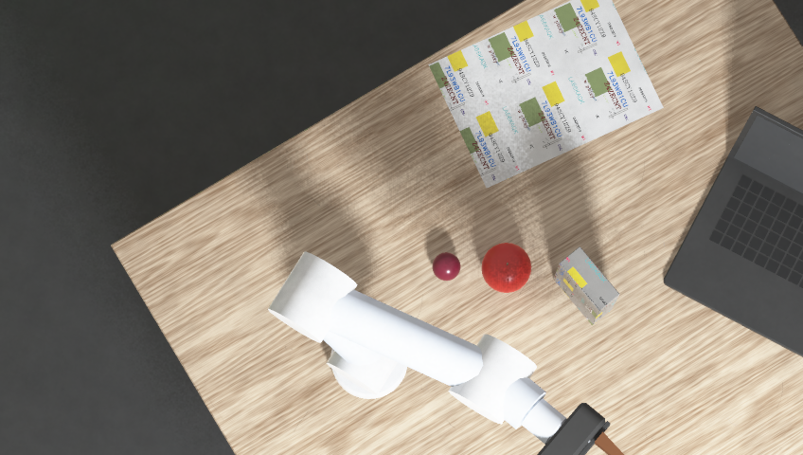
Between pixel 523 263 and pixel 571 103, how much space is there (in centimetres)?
27.2

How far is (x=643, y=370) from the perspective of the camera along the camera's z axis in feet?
15.93

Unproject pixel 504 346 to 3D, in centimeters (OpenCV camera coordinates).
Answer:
(14.4, 16.6, 452.3)

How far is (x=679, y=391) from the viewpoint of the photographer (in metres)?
4.85

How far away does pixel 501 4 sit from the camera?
18.852 feet

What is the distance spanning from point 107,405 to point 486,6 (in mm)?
972

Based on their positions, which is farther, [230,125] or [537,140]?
[230,125]

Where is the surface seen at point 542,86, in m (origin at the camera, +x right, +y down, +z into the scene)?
(0.214, -0.214, 4.923)

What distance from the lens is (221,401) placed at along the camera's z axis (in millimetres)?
4847

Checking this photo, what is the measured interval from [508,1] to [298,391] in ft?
3.80

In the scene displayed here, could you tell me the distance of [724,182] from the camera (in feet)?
16.04

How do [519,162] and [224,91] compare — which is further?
[224,91]

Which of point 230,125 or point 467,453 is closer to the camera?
point 467,453

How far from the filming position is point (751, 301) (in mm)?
4861

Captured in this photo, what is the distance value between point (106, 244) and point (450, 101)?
3.234 ft

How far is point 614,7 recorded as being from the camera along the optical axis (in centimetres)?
494.3

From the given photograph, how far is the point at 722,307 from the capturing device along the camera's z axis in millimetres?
4860

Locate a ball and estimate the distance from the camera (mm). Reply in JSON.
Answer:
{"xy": [446, 266], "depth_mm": 4837}
